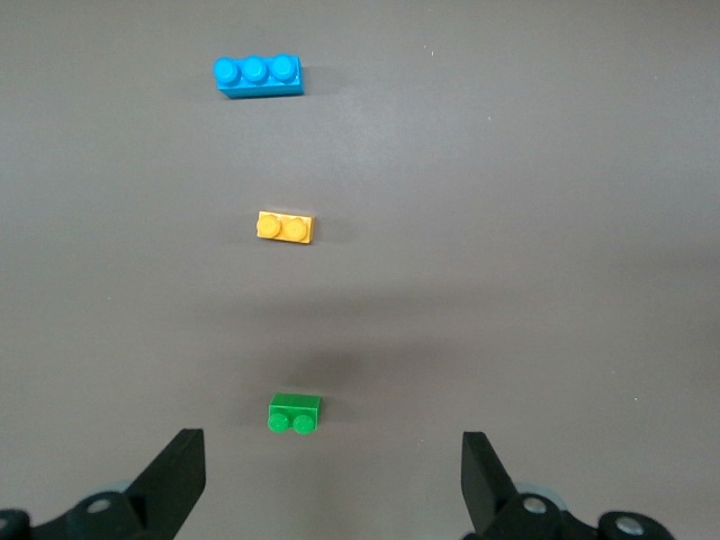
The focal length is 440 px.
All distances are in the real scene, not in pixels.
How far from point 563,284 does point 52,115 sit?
67.6cm

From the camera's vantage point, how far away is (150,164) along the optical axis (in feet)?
1.77

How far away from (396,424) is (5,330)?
1.778 ft

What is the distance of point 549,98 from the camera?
1.734ft

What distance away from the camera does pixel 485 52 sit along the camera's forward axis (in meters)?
0.52

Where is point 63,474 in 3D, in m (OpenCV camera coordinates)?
(-0.427, 0.284, 0.615)

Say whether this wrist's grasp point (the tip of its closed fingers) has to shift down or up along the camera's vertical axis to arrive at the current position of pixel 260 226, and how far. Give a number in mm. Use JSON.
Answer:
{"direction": "up", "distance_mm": 120}

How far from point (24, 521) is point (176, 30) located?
55.8 cm

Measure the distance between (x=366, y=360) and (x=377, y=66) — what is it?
371mm

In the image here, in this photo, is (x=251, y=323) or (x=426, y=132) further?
(x=251, y=323)

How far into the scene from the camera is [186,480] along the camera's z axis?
0.13m

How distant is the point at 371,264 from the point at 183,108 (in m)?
0.30

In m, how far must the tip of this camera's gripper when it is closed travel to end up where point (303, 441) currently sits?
0.48

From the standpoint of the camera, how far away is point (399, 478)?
62.1cm

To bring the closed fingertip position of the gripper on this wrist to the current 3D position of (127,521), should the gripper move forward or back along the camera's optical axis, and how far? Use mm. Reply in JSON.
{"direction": "back", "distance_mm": 64}

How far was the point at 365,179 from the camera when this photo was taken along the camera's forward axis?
545mm

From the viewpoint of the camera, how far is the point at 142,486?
0.12 meters

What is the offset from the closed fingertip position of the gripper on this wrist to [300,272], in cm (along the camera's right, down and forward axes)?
(-7.0, -6.5, 40.1)

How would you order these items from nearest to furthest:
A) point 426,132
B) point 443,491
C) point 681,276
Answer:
point 426,132, point 681,276, point 443,491

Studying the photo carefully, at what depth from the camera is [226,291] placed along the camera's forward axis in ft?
1.87

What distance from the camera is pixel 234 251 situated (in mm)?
560

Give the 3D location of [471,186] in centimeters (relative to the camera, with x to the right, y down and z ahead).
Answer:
(13.6, -11.1, 54.7)

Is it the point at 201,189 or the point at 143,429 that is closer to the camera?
the point at 201,189

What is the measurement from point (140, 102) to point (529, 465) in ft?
2.32

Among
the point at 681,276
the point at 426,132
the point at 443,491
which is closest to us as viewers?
the point at 426,132

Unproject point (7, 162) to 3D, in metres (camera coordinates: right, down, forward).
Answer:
(-0.442, -0.139, 0.537)
